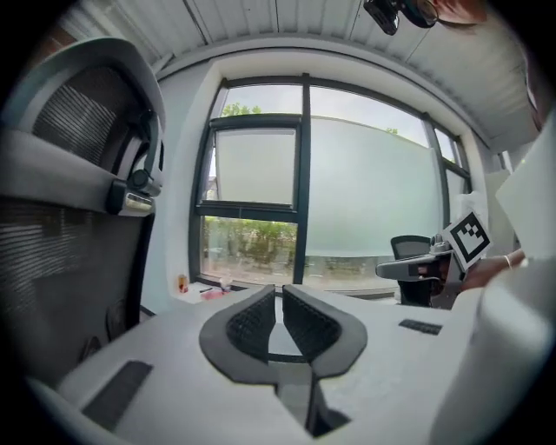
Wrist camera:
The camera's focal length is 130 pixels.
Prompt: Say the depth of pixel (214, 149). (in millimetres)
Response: 1122

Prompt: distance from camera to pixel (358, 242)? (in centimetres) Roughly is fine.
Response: 99

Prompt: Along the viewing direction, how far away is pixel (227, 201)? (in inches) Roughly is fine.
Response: 40

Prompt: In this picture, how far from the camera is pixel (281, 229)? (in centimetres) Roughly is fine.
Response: 108

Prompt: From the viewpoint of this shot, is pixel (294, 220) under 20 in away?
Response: no

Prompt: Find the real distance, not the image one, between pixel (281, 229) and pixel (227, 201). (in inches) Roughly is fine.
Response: 20

